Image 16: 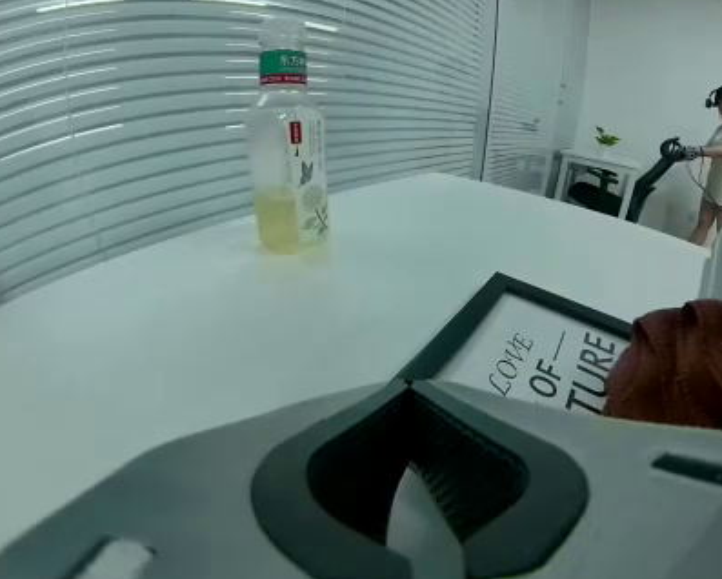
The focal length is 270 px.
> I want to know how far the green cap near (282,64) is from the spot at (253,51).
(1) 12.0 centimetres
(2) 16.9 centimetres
2
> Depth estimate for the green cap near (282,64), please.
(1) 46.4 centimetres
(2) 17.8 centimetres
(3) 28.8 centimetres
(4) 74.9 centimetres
2
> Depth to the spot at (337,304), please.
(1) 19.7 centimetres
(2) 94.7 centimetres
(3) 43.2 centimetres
1
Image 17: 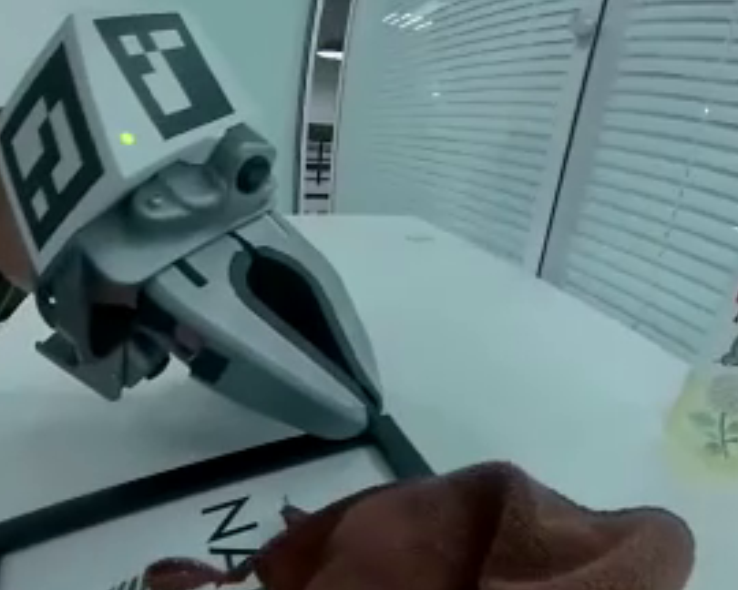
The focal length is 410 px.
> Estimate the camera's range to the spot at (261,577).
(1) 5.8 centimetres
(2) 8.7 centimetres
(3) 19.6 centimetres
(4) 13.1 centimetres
4
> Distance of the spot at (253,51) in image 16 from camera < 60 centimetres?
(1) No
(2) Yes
2
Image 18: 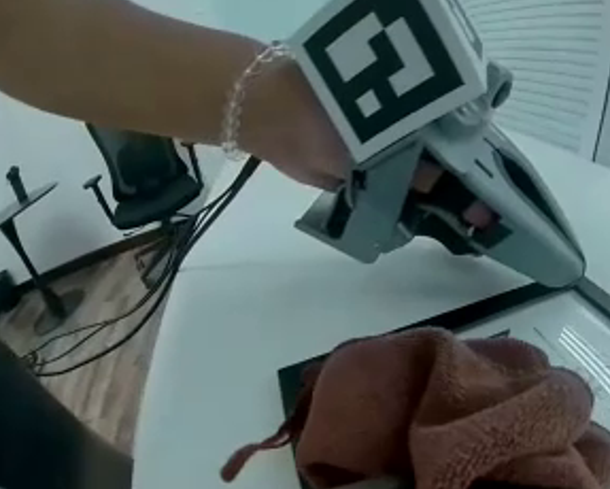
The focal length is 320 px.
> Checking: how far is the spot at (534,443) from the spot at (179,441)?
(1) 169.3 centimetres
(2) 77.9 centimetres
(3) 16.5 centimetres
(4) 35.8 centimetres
3
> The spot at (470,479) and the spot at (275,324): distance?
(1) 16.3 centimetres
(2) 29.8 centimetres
1
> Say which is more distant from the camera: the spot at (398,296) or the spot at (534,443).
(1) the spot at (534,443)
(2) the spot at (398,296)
2
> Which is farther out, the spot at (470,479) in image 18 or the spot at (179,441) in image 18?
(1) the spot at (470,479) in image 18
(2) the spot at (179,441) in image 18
2
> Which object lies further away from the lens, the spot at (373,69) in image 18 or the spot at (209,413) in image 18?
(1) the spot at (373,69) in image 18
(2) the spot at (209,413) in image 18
2
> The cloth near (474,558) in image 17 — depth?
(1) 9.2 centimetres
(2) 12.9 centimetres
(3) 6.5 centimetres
1
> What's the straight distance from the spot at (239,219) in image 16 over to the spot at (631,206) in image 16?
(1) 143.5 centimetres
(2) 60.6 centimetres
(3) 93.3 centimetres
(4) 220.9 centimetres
4
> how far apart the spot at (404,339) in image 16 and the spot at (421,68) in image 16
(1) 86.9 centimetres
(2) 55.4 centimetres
2
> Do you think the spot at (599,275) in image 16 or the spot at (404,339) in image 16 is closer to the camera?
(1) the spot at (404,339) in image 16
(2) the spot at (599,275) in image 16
1
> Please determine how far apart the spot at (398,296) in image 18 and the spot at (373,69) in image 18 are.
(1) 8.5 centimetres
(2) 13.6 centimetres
2
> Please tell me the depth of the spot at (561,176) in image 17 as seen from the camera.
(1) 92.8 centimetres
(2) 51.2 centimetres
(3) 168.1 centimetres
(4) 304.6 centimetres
2
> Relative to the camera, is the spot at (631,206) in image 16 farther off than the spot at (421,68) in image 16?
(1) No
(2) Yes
2
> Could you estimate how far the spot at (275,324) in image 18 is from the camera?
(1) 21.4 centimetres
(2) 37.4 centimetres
1
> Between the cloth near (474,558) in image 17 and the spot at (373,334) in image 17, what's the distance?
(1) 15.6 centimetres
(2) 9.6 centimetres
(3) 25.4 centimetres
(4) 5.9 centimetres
3
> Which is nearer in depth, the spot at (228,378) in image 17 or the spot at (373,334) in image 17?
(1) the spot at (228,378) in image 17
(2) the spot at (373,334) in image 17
1
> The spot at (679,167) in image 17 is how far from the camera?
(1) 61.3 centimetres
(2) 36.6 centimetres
2
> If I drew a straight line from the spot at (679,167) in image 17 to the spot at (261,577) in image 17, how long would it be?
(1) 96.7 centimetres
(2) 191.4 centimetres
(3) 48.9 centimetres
3
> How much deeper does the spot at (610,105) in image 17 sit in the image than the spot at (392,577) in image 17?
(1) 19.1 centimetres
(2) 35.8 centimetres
2
